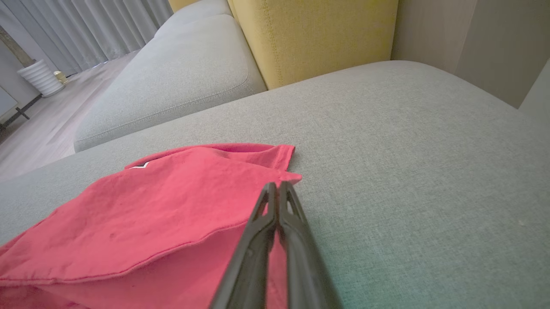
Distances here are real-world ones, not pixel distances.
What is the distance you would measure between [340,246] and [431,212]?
8.3 cm

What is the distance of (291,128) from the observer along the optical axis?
285 mm

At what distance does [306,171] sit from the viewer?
22.7cm

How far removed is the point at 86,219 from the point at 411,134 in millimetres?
340

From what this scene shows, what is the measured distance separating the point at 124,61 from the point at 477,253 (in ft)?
12.115

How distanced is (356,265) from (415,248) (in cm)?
4.7

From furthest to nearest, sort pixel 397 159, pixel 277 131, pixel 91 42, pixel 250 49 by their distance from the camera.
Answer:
1. pixel 91 42
2. pixel 250 49
3. pixel 277 131
4. pixel 397 159

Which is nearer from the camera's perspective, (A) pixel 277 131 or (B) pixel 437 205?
(B) pixel 437 205

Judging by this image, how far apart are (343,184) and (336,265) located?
7.8 cm

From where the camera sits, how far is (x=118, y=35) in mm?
2931

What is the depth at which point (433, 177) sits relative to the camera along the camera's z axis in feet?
0.640

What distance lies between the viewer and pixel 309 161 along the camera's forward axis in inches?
9.33

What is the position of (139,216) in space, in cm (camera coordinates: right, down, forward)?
(-11.5, 3.8, 17.7)

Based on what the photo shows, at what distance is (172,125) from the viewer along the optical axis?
0.378 meters

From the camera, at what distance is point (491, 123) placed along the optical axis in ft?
0.752

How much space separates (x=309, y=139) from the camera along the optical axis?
261mm

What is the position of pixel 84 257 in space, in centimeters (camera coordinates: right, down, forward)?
(-14.9, 6.7, 15.9)

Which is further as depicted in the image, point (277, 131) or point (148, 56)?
point (148, 56)

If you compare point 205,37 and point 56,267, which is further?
point 205,37

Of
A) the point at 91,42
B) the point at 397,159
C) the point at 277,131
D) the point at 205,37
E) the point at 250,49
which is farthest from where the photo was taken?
the point at 91,42

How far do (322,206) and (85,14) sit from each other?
13.762ft

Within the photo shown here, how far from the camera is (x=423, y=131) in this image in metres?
0.236

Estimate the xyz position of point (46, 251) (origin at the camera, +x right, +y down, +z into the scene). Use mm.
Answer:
(-196, 69, 171)
